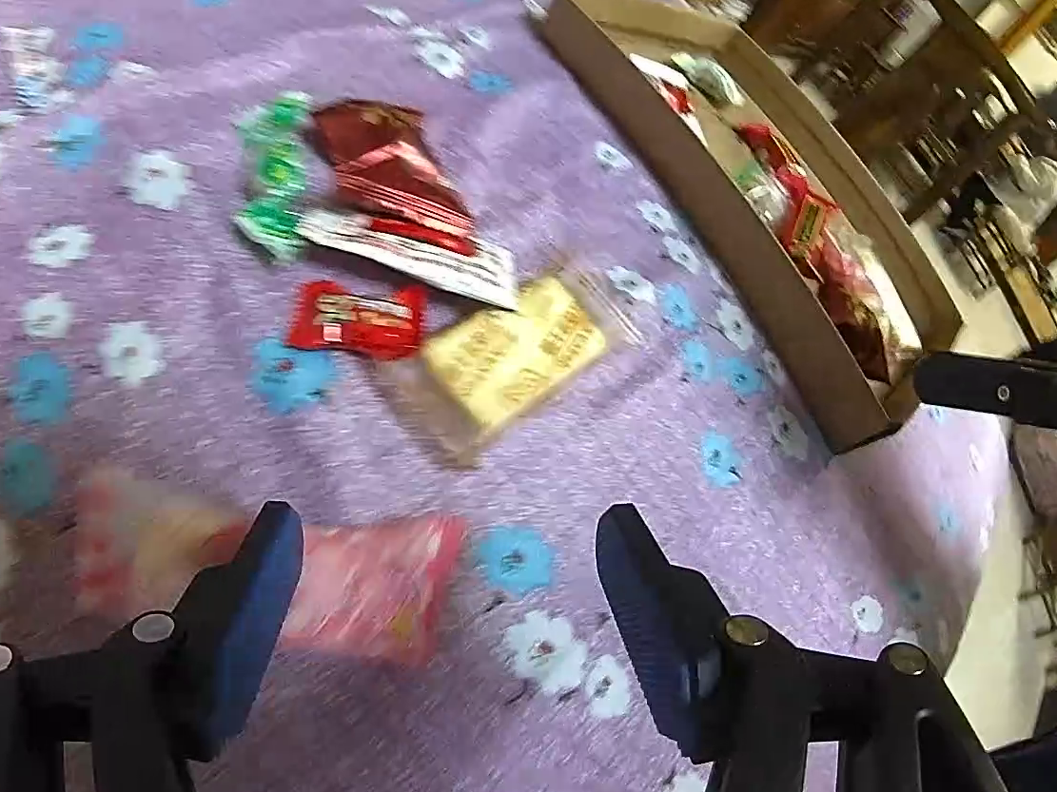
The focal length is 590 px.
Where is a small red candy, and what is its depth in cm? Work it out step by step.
Pixel: (358, 318)
Edge pixels: (292, 317), (424, 323)
Size in the image = √((424 − 292)² + (323 − 317)²) = 132 px
True size ≈ 4.1 cm
Depth = focal length × true size ÷ size in the image = 590 × 4.1 ÷ 132 = 18.3 cm
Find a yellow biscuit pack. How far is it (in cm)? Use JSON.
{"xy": [514, 355], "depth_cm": 18.5}
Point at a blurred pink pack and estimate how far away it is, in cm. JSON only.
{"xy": [352, 593], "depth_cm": 14.2}
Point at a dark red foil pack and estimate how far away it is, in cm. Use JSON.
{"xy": [381, 161], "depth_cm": 18.6}
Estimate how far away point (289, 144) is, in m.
0.191
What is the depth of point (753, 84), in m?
0.392
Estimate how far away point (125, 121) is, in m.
0.187
